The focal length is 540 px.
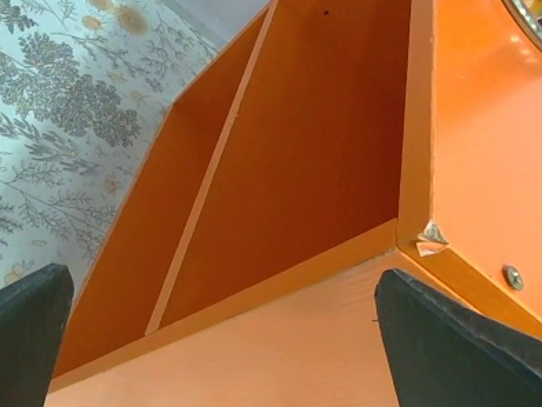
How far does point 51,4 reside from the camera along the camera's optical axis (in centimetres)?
54.1

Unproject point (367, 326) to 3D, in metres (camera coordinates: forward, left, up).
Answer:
(0.184, -0.032, -0.042)

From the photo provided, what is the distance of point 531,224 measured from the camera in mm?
192

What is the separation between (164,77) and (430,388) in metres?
0.551

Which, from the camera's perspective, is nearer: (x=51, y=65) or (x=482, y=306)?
(x=482, y=306)

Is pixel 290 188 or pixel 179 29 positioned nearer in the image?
pixel 290 188

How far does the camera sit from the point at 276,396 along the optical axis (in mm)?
250

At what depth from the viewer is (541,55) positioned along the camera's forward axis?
0.293 metres

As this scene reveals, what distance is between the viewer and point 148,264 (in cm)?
47.1

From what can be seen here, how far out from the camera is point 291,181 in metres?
0.373

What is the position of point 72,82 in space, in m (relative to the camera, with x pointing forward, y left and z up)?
(0.520, 0.197, 0.120)

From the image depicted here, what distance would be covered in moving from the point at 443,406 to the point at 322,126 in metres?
0.337

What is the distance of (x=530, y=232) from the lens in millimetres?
188

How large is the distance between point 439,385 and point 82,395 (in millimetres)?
280

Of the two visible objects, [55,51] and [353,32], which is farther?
[55,51]

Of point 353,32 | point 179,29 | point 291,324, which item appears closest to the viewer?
point 291,324

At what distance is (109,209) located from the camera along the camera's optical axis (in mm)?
489

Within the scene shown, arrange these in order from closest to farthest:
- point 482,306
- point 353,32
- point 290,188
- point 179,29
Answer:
point 482,306 → point 290,188 → point 353,32 → point 179,29

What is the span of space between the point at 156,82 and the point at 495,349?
557 mm

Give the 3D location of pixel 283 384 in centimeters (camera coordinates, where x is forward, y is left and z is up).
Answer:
(23.7, -0.5, -8.0)

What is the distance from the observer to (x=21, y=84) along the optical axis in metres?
0.480

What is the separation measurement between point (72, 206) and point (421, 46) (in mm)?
353
